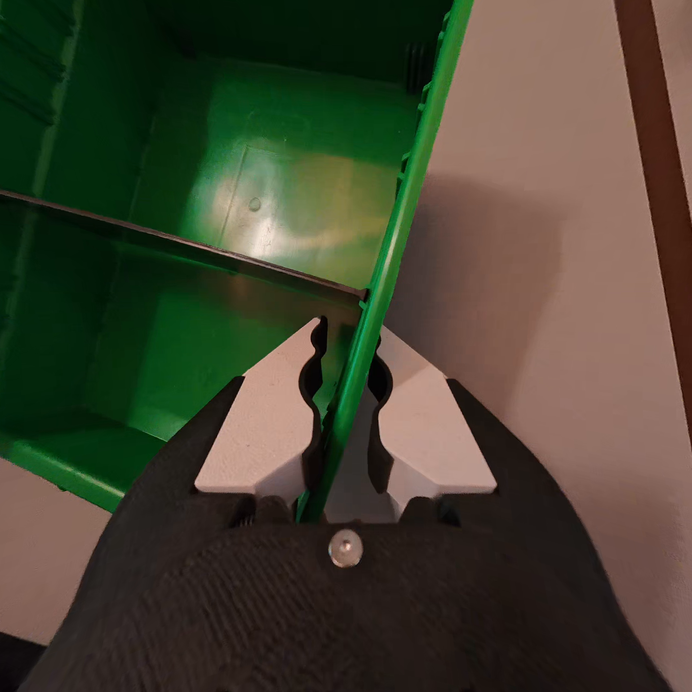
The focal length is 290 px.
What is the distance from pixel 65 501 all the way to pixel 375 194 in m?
0.383

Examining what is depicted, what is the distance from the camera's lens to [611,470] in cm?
17.1

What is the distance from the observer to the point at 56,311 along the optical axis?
18.8 centimetres

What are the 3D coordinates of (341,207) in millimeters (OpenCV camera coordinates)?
(-3, -86, 180)

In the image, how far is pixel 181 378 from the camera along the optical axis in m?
0.199

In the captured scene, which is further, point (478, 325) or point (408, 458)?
point (478, 325)

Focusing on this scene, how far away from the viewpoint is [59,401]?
0.660 feet

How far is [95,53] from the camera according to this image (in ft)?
0.554

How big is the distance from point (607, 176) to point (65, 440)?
0.386m

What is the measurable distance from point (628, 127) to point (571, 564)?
0.919 feet

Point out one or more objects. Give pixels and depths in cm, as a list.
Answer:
- dark divider [185, 244]: 12.4 cm
- green bin [404, 209]: 9.1 cm

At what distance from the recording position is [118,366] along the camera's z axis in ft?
0.687

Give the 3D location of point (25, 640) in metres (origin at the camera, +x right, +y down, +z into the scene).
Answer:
(-0.294, 0.270, 0.266)

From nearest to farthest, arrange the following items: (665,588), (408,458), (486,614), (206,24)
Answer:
(486,614) < (408,458) < (665,588) < (206,24)

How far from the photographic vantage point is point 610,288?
18.5cm

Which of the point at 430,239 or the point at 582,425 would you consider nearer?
the point at 582,425

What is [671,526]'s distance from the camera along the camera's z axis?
16.1 centimetres

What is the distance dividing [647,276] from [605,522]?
15.2 cm
